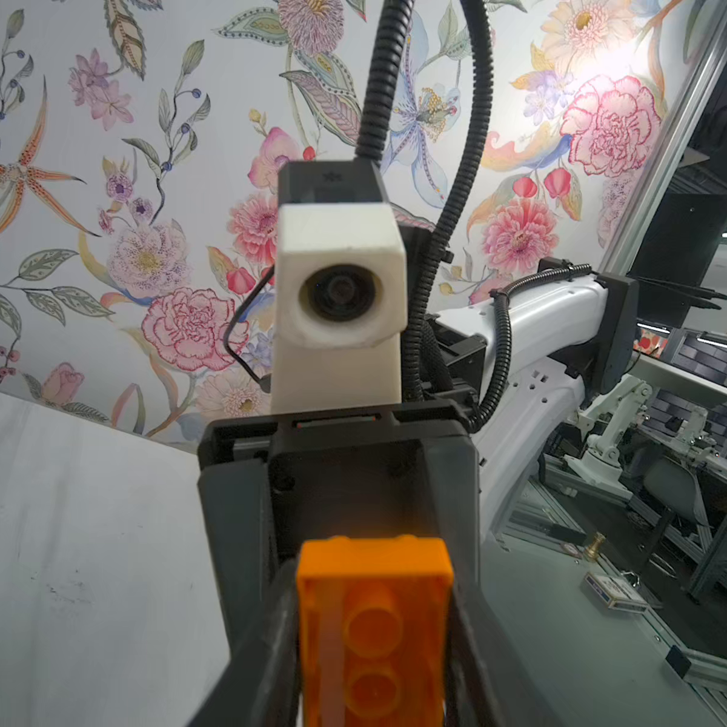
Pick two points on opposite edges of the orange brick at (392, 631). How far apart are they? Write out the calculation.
Actual size ≈ 2.8 cm
Endpoints: (298, 631), (448, 631)
Apparent size = 448 − 298 = 150 px
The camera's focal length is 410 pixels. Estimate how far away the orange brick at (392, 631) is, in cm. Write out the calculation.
Distance from the camera = focal length × actual size / apparent size = 410 × 2.8 / 150 = 7.7 cm
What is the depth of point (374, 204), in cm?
9.5
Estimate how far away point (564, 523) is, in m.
0.912
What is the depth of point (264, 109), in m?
0.601
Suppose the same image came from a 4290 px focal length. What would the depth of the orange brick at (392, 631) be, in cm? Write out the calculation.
Distance from the camera = focal length × actual size / apparent size = 4290 × 2.8 / 150 = 80.1 cm
